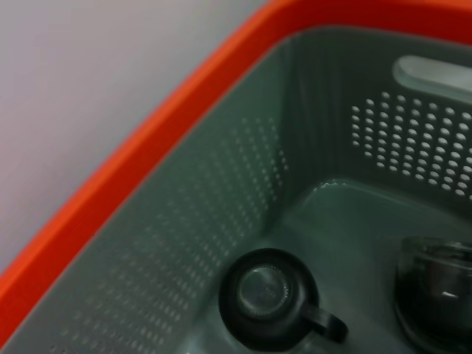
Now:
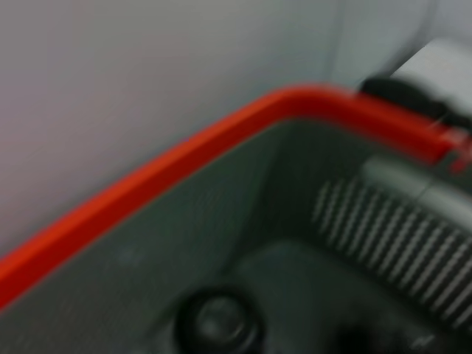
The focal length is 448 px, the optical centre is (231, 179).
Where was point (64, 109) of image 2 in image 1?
[13, 129]
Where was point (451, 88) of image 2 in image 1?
out of view
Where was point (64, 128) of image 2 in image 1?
[22, 149]
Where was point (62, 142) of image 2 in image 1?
[26, 163]
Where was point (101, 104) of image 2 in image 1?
[55, 111]
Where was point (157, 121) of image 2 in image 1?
[131, 109]
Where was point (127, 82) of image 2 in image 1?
[77, 79]
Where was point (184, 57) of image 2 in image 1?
[136, 31]
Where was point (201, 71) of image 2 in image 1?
[164, 39]
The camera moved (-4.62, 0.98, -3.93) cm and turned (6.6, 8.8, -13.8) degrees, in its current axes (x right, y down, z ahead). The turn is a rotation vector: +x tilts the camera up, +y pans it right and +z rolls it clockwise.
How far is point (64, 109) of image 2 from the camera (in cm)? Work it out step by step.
Match in image 1: (13, 129)
Lens distortion: small
Corrected for the turn = (13, 129) rotated by (-6.6, -8.8, 13.8) degrees = (-61, 115)
Disparity in x = -61 - 64 = -125 px
Pixels from centre = -61 - 231 = -292 px
Depth = (focal length × move right - pixels from centre × move ahead) / disparity = (448 × (-4.62) - (-292) × (-3.93)) / (-125) = (-2069.76 - 1147.56) / (-125) = -3217.32 / (-125) = 25.7 cm
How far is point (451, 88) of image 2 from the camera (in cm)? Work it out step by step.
Match in image 1: out of view, so can't triangulate
Estimated depth ≈ 59.9 cm
